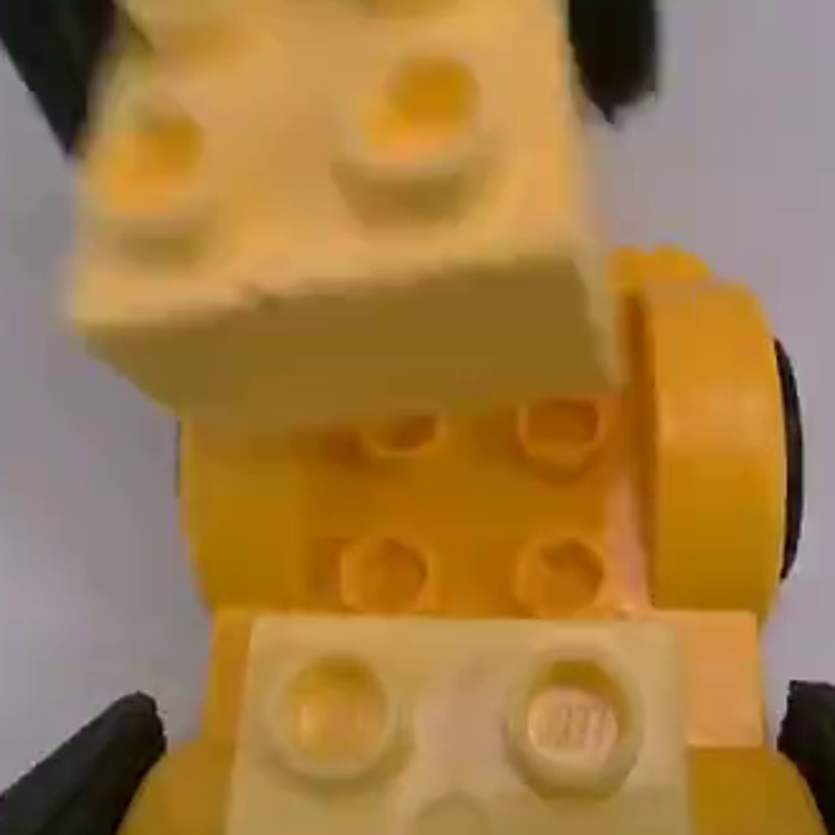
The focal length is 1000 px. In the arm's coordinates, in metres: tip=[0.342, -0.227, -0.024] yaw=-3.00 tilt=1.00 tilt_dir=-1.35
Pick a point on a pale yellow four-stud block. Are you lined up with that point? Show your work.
Pale yellow four-stud block: at (453, 808)
Spot straight below the gripper: (478, 744)
Offset right in the image ≈ 0.001 m
Offset up in the image ≈ -0.008 m
Image right, in the arm's axes = (cos(yaw), sin(yaw)) = (cos(-3.00), sin(-3.00)) = (-0.990, -0.141)
Image up, in the arm's axes = (-sin(yaw), cos(yaw)) = (0.141, -0.990)
Move = offset right · image right + offset up · image up = 0.001 · (-0.990, -0.141) + (-0.008) · (0.141, -0.990) = (-0.002, 0.008) m
New position = tip + move = (0.342, -0.227) + (-0.002, 0.008) = (0.340, -0.219) m
Distance to move = √((-0.002)² + 0.008²) = 0.008 m
Lined up (within 0.02 m)? 0.008 < 0.02, so yes
